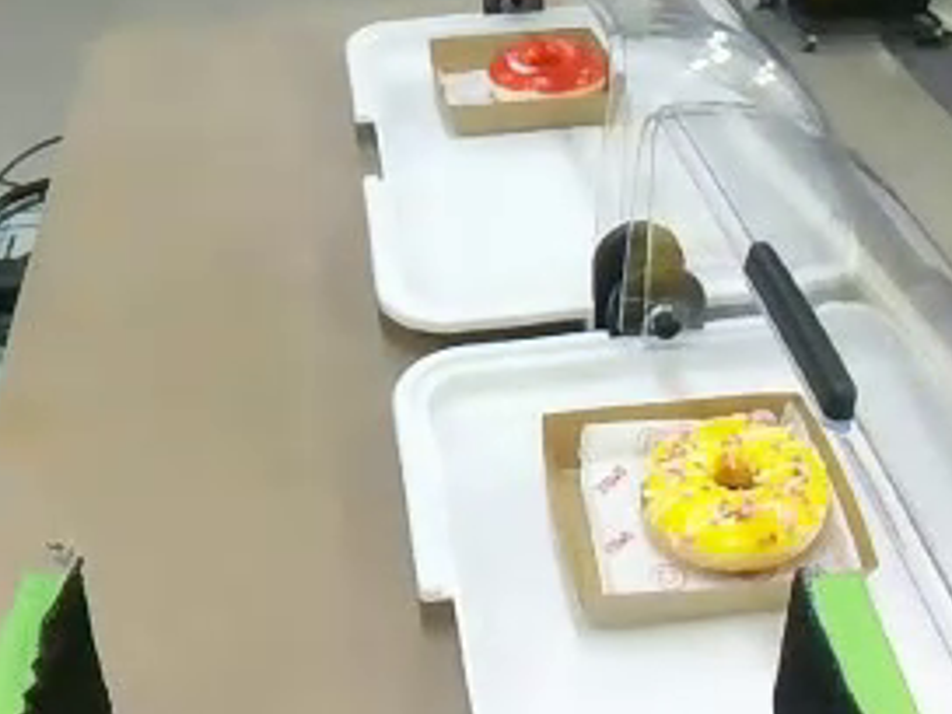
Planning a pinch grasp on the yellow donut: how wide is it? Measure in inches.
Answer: It measures about 3.7 inches.
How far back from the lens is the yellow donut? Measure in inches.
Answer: Approximately 24.1 inches.
